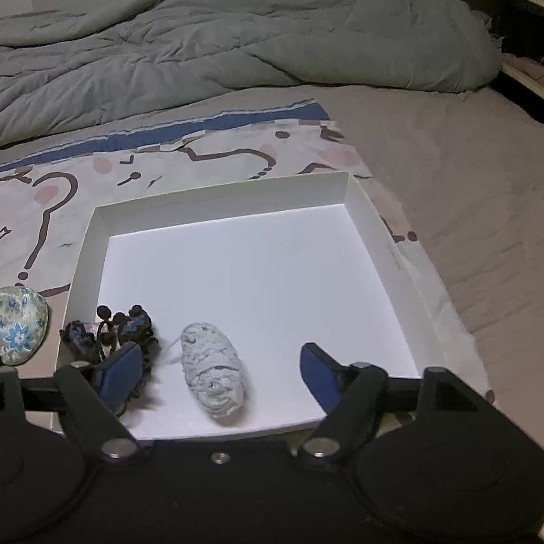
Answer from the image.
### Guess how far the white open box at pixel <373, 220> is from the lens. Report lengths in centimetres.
It's 34.8 centimetres away.

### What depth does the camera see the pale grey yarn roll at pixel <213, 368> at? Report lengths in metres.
Approximately 0.253 metres.

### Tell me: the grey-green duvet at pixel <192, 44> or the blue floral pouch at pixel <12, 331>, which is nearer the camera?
The blue floral pouch, it seems.

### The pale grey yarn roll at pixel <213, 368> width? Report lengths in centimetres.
Best guess: 4.6 centimetres.

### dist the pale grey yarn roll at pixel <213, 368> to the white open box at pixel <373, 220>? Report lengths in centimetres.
Estimated: 23.2 centimetres.

